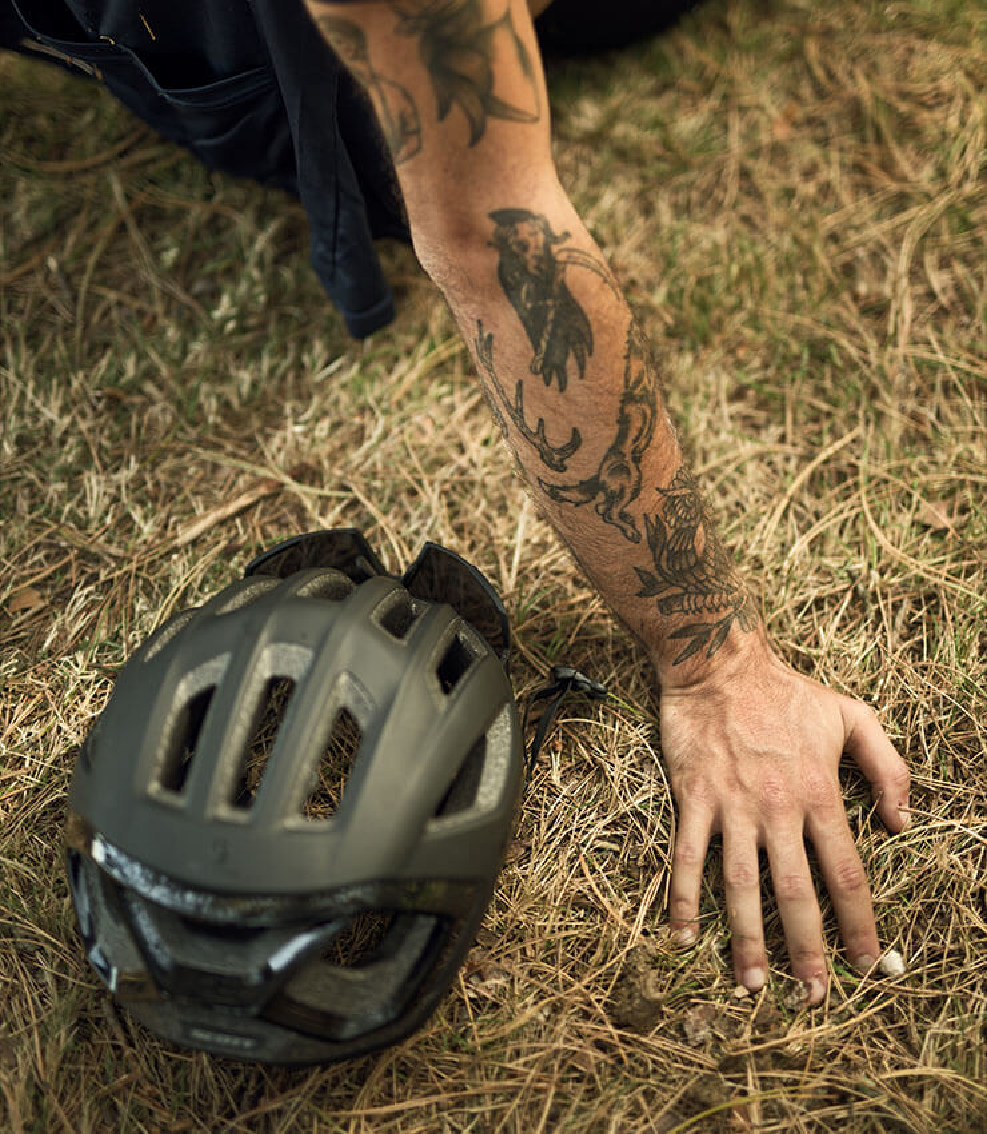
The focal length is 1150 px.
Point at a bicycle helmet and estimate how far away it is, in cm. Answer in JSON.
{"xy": [299, 806], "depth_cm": 52.7}
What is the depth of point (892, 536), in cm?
72.3
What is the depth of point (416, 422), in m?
0.783
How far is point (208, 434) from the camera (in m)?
0.784
